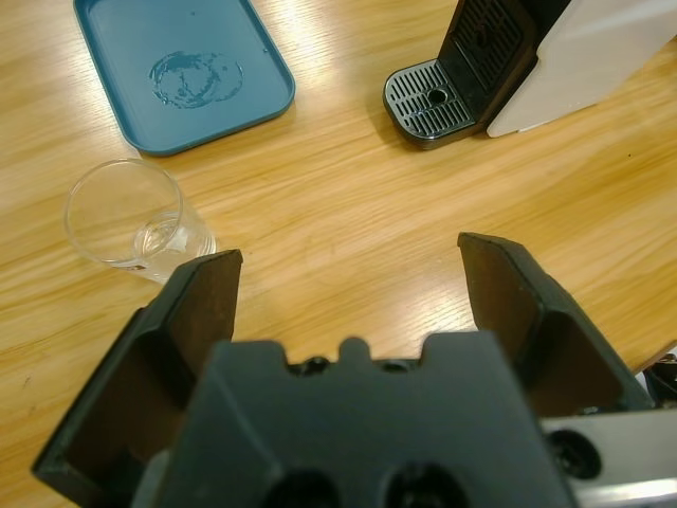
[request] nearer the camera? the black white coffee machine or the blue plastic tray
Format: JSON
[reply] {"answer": "black white coffee machine"}
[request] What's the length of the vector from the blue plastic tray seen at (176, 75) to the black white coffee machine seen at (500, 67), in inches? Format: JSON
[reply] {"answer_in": 12.1}
